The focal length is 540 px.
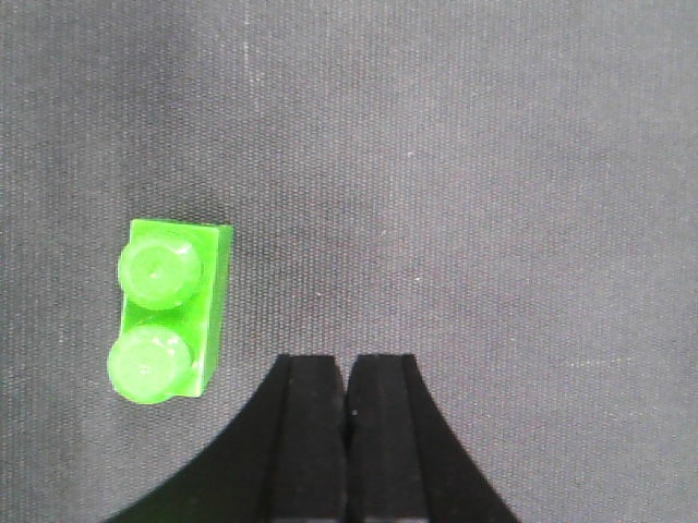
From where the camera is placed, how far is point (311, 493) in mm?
71

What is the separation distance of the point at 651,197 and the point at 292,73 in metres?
0.165

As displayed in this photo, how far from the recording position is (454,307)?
0.766 feet

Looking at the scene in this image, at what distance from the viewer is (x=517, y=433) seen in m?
0.236

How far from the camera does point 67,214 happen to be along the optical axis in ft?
0.739

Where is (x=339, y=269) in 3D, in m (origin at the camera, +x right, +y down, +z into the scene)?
(0.001, 0.014, 0.231)

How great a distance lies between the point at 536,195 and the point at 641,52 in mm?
78

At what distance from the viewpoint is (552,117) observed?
235 millimetres

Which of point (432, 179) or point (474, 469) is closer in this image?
point (474, 469)

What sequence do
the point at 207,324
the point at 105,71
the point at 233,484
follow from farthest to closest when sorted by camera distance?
the point at 105,71
the point at 207,324
the point at 233,484

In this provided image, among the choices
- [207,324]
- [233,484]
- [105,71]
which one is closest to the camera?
[233,484]

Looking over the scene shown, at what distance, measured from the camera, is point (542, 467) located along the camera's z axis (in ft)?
0.778

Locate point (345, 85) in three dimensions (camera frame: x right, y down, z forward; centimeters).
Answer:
(0.4, -6.4, 22.9)

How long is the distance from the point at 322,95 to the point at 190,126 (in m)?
0.057

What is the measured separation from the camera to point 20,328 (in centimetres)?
22.6

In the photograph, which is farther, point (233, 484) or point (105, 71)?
point (105, 71)

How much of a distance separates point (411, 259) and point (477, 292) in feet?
0.104

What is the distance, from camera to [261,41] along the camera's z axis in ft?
0.743

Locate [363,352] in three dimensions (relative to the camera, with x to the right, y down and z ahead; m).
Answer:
(0.011, 0.047, 0.217)

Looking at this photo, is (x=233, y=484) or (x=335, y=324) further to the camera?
(x=335, y=324)

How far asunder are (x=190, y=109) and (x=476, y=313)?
149mm

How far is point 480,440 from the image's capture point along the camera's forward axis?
0.770 ft

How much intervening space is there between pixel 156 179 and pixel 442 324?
136mm
